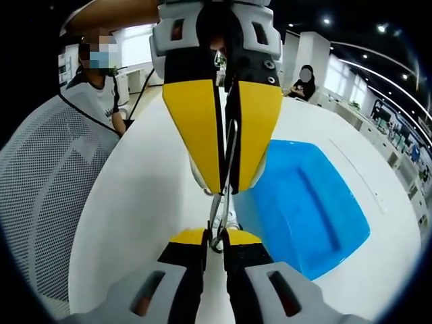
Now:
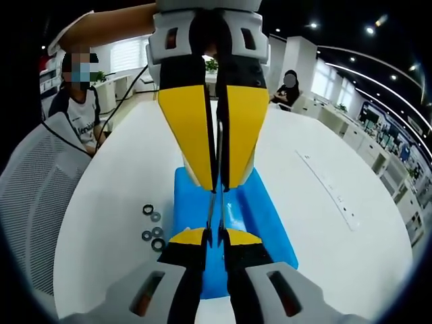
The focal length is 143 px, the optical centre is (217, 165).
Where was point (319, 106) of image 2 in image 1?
[334, 102]
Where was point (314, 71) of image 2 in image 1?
[328, 67]
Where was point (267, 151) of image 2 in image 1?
[308, 137]
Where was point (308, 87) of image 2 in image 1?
[322, 83]
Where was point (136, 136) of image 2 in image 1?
hidden
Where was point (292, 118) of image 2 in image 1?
[317, 110]
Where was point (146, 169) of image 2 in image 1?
hidden
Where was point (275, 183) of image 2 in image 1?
hidden
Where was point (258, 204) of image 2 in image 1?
[324, 180]
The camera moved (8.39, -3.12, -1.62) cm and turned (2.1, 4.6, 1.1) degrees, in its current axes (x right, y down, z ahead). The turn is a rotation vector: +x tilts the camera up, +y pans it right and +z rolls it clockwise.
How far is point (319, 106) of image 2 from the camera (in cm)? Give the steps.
Same point in image 1: (334, 102)
Lens distortion: too large to triangulate
Depth by eye ≈ 221.5 cm
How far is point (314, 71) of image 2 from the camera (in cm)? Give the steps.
Same point in image 1: (328, 67)
Lens distortion: too large to triangulate
Depth by eye ≈ 302.1 cm
